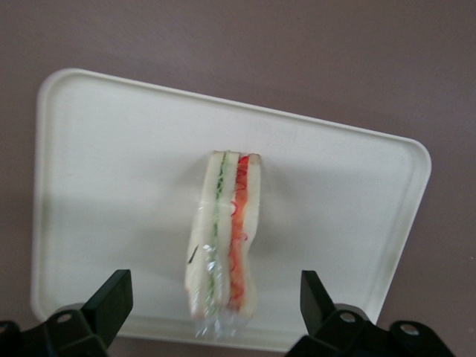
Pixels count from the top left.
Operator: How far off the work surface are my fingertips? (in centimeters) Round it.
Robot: 14 cm
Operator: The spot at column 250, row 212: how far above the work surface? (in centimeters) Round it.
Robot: 7 cm
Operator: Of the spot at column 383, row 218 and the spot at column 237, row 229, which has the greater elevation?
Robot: The spot at column 237, row 229
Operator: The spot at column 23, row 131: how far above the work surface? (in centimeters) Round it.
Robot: 0 cm
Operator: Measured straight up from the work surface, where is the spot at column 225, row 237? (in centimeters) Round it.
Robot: 8 cm
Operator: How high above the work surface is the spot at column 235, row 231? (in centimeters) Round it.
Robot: 8 cm
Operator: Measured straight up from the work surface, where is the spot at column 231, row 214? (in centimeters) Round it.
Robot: 7 cm
